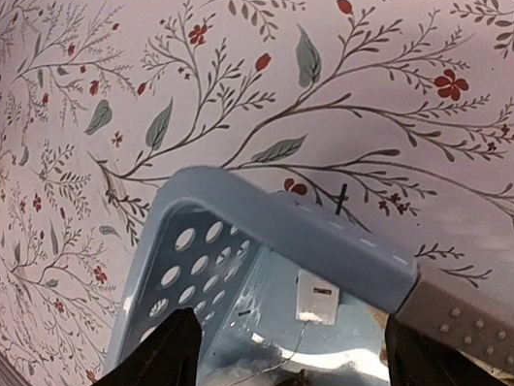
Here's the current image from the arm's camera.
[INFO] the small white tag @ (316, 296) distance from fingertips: 6 centimetres
